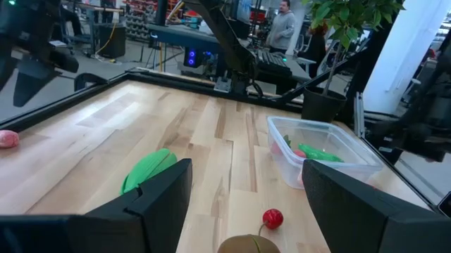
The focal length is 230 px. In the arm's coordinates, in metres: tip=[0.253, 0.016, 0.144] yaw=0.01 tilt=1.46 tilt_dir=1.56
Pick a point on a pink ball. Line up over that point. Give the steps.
Pink ball: at (8, 135)
Spot straight below the gripper: below the image
Gap right in the image ≈ -0.311 m
Gap up in the image ≈ 0.203 m
Image right, in the arm's axes = (cos(yaw), sin(yaw)) = (cos(0.01), sin(0.01)) = (1.000, 0.010)
Image up, in the arm's axes = (-sin(yaw), cos(yaw)) = (-0.010, 1.000)
Move = gap right × image right + gap up × image up = -0.311 × (1.000, 0.010) + 0.203 × (-0.010, 1.000) = (-0.313, 0.200) m
Goal = tip + move = (0.253, 0.016) + (-0.313, 0.200) = (-0.060, 0.216) m
Distance to move = √((-0.313)² + 0.200²) = 0.371 m
Lined up to begin with (within 0.02 m)? 0.371 ≥ 0.02, so no
